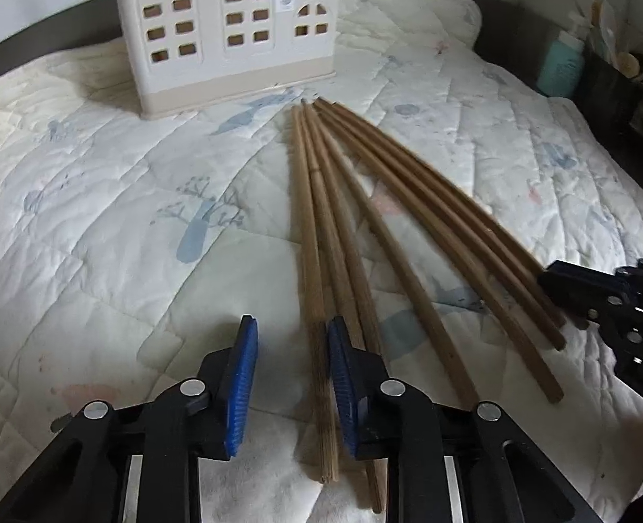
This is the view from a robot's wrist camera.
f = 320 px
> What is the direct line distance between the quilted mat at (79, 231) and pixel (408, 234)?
Approximately 18.3 cm
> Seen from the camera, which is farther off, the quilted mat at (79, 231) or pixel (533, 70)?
Pixel (533, 70)
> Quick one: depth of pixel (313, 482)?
Approximately 9.5 cm
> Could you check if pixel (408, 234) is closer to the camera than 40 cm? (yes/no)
Yes
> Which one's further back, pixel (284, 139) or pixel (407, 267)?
Pixel (284, 139)
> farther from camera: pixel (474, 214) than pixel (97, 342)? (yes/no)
Yes
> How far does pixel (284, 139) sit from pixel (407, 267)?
Approximately 12.1 cm
